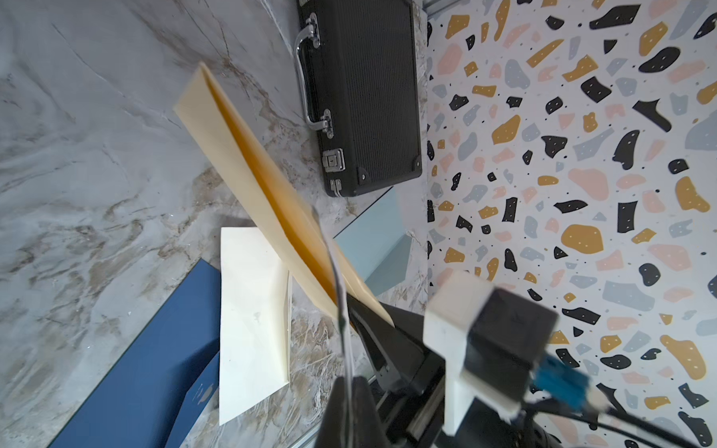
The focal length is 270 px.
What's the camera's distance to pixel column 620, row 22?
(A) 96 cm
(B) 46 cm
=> B
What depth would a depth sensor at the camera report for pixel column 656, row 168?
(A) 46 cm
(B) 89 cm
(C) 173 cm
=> A
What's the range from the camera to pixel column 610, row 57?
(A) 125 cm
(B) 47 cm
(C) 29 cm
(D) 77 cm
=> B
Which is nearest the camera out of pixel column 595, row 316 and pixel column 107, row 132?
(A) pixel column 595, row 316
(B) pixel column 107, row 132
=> B
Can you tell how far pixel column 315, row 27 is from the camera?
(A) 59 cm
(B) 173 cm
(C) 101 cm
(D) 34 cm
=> D
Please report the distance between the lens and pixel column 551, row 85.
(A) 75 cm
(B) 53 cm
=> B
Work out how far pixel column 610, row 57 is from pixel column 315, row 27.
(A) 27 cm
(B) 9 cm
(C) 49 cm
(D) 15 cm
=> C
